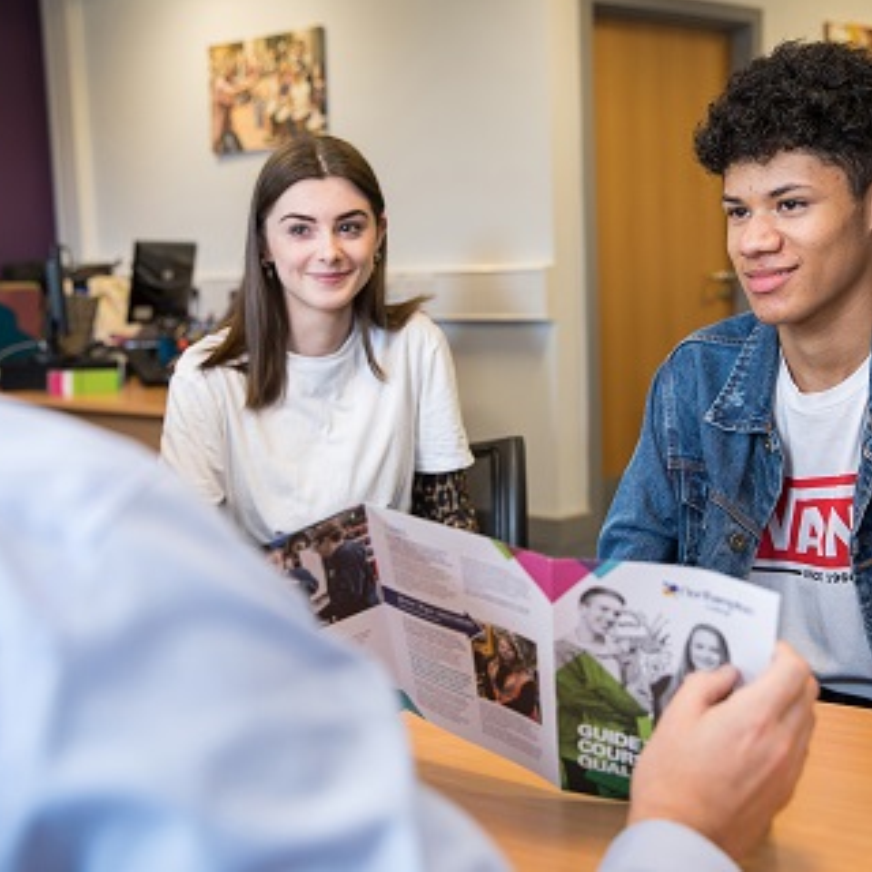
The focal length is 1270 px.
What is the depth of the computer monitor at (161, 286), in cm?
478.1
